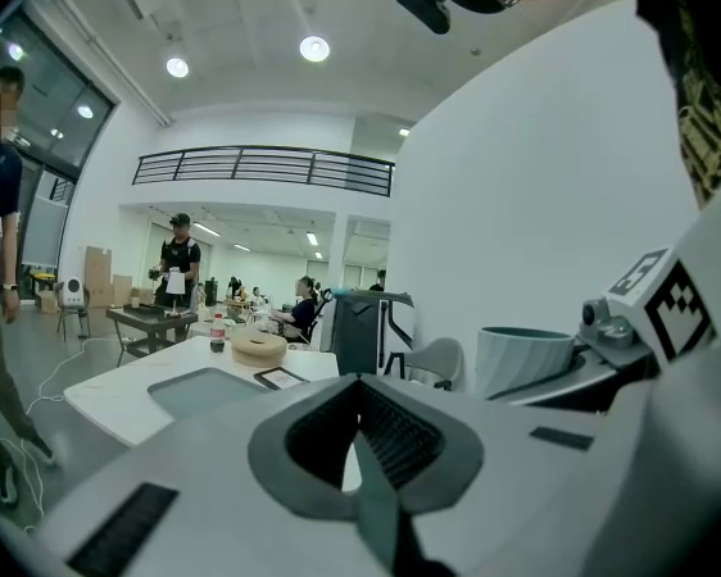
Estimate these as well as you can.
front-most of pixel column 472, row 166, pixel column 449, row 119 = pixel column 472, row 166
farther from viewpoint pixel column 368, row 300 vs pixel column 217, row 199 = pixel column 217, row 199
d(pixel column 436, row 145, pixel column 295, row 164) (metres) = 2.60
